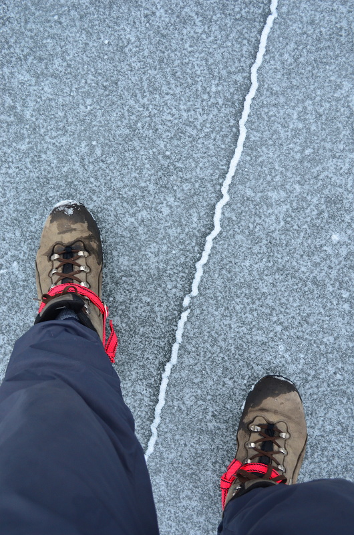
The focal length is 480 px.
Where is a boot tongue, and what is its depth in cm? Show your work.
Position in the image: (267, 444)
Opposite edges: (264, 463), (271, 423)
Apparent span = sqrt((271 - 264)**2 + (463 - 423)**2) = 41 px
Actual span ~ 6.7 cm
Depth = focal length * actual span / apparent span = 480 * 6.7 / 41 = 78.4 cm
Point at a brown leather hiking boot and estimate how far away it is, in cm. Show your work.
Position in the image: (70, 263)
Opposite edges: (67, 200), (83, 324)
Apparent span = sqrt((83 - 67)**2 + (324 - 200)**2) = 125 px
Actual span ~ 20.8 cm
Depth = focal length * actual span / apparent span = 480 * 20.8 / 125 = 79.9 cm
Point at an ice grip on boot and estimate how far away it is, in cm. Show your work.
Position in the image: (99, 305)
Opposite edges: (63, 284), (117, 344)
Apparent span = sqrt((117 - 63)**2 + (344 - 284)**2) = 81 px
Actual span ~ 13.1 cm
Depth = focal length * actual span / apparent span = 480 * 13.1 / 81 = 77.6 cm
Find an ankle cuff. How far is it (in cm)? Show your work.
Position in the image: (63, 305)
Opposite edges: (43, 308), (83, 310)
Apparent span = sqrt((83 - 43)**2 + (310 - 308)**2) = 40 px
Actual span ~ 6.1 cm
Depth = focal length * actual span / apparent span = 480 * 6.1 / 40 = 73.2 cm
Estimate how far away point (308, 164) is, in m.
0.793
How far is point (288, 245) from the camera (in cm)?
79.2
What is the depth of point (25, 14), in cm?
81.1
